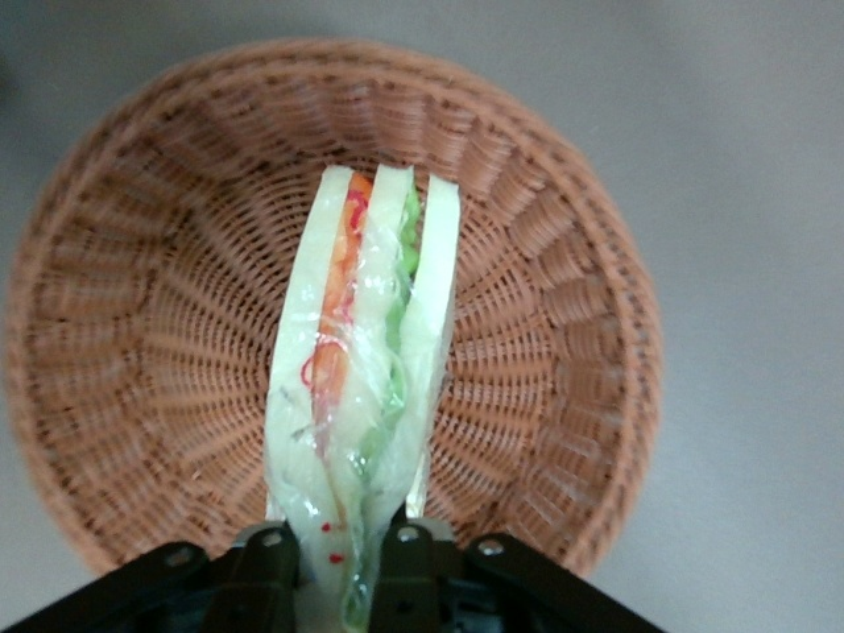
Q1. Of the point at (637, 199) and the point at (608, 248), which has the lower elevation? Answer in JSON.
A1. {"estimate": "point at (637, 199)"}

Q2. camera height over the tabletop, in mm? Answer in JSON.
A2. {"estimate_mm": 272}

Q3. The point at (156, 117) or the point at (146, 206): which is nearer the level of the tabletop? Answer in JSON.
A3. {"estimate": "point at (146, 206)"}

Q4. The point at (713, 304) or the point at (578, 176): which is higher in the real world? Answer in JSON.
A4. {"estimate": "point at (578, 176)"}

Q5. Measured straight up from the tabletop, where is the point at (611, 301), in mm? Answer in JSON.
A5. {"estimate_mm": 54}

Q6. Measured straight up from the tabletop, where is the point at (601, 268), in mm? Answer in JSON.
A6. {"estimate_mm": 56}

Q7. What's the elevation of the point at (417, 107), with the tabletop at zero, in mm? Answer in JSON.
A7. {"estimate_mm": 45}

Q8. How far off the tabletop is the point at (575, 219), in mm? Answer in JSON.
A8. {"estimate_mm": 54}

